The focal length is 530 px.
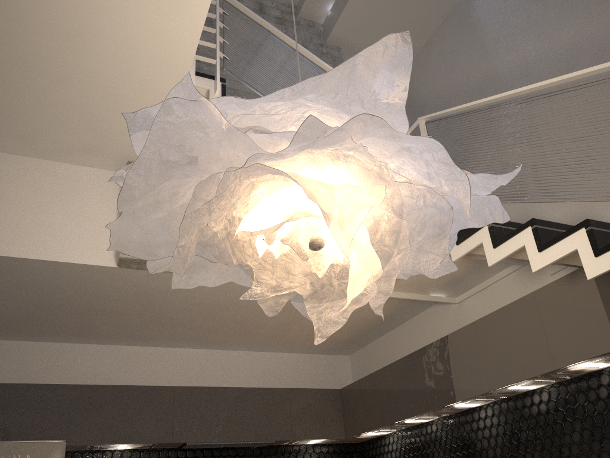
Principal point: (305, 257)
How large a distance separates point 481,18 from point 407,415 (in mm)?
3671

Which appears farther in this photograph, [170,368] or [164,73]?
[170,368]

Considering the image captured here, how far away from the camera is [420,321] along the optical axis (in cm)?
521

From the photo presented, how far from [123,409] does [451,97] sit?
429 cm

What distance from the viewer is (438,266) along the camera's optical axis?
1.56 meters

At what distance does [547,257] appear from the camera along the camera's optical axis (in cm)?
277

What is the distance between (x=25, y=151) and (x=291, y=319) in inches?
105

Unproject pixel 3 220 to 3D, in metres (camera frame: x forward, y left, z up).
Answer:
(3.63, 2.08, 0.26)

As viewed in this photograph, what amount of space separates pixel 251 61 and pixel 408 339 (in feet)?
10.2

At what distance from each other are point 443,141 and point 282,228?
2564 mm

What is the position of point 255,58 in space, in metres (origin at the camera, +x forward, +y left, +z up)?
(3.76, 0.35, 1.42)

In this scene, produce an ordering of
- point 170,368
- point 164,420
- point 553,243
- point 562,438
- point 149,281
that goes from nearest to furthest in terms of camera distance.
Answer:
point 553,243, point 562,438, point 149,281, point 164,420, point 170,368

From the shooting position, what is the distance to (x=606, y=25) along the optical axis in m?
3.64

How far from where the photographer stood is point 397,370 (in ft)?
15.9

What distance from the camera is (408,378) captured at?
15.3 ft

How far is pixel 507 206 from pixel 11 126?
3.75 meters

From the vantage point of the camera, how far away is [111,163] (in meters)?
4.04

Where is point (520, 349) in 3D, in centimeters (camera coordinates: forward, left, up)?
(355, -145, -61)

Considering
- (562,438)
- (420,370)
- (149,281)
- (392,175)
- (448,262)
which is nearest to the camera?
(392,175)

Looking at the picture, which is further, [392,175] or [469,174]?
[392,175]

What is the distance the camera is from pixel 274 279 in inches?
60.1

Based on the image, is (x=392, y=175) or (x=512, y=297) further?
(x=512, y=297)

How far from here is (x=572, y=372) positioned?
336cm
